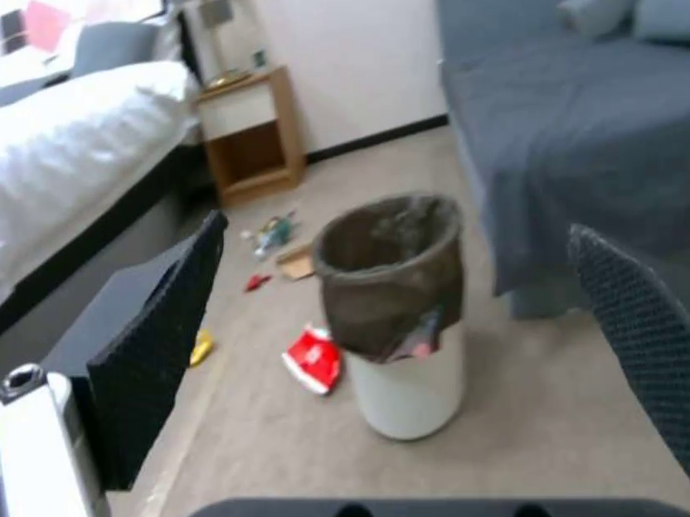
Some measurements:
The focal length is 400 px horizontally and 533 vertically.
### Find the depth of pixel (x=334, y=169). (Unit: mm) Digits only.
2034

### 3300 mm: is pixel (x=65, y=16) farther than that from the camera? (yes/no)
No.

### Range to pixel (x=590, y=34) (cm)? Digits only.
117.6

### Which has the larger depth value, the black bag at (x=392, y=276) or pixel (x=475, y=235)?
pixel (x=475, y=235)

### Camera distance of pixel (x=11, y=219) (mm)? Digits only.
1041

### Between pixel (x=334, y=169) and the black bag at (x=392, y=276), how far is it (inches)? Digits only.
60.3

